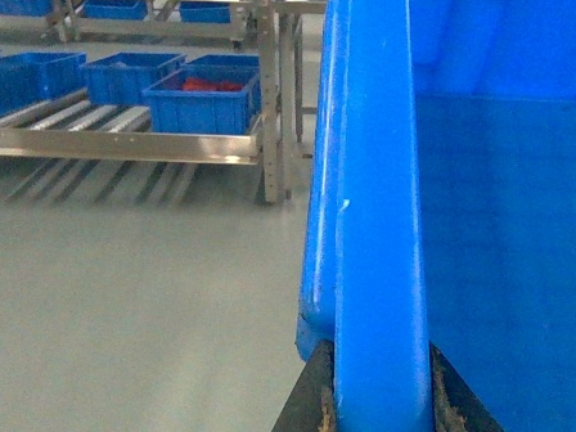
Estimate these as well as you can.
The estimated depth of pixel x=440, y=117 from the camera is 30.4 centimeters.
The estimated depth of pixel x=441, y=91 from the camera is 30.8 centimeters.
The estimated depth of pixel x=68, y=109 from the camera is 222.7 centimeters.
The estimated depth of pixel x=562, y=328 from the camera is 23.9 centimeters.
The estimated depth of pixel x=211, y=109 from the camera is 178.6 centimeters.
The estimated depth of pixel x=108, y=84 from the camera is 228.2 centimeters.
